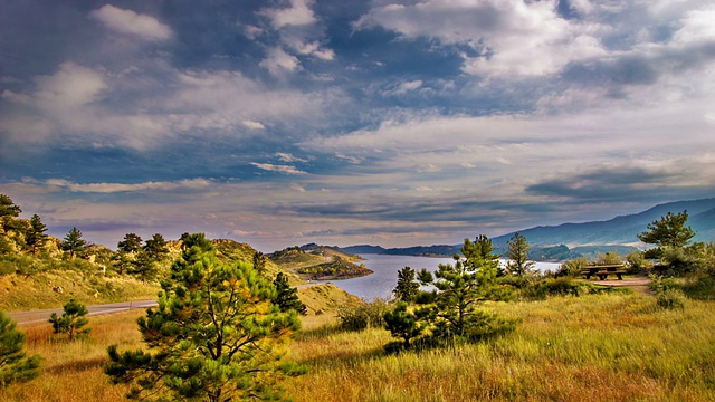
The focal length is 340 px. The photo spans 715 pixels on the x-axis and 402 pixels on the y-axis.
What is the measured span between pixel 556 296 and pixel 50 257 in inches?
2062

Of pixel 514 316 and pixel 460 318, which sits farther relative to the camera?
pixel 514 316

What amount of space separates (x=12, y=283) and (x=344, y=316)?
1270 inches

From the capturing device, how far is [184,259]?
551cm

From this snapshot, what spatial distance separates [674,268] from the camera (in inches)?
778

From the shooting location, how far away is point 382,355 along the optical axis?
325 inches

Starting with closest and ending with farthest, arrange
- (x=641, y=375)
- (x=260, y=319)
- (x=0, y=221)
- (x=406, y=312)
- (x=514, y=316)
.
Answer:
(x=260, y=319) < (x=641, y=375) < (x=406, y=312) < (x=514, y=316) < (x=0, y=221)

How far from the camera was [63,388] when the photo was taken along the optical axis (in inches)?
264

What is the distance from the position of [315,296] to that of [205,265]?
58945 millimetres

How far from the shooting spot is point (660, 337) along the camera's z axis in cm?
732

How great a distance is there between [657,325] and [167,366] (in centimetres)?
1105

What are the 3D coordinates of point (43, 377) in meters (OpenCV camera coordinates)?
(-7.15, 4.03, 7.76)

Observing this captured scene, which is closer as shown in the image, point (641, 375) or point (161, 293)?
point (161, 293)

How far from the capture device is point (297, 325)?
176 inches

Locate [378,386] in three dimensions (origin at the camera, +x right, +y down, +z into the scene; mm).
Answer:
(353, 3179, 5828)

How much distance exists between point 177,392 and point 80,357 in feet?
31.6

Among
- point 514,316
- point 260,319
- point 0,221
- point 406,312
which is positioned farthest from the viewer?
point 0,221

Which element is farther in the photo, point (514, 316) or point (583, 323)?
point (514, 316)

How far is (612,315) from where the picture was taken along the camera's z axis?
35.3 feet

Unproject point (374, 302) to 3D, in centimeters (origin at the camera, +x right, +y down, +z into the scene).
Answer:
(75, 438, 1479)

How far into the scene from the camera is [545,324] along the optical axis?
10156 millimetres

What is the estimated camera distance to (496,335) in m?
9.19

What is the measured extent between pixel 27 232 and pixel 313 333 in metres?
50.8
